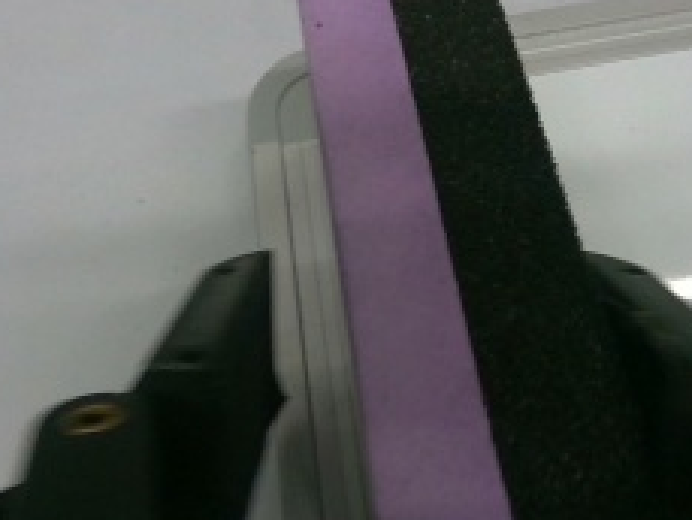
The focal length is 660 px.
Is the point at (500, 86) or the point at (140, 155) the nearer one?
point at (500, 86)
Please report the distance between the lens and the point at (185, 318). Use inches.
3.2
depth of the point at (346, 479)
Use inches.
4.4
quick q: the point at (324, 485) farther from cam than the point at (349, 207)? Answer yes or no.
yes
please estimate depth for the point at (596, 234)
Use inches.
5.0
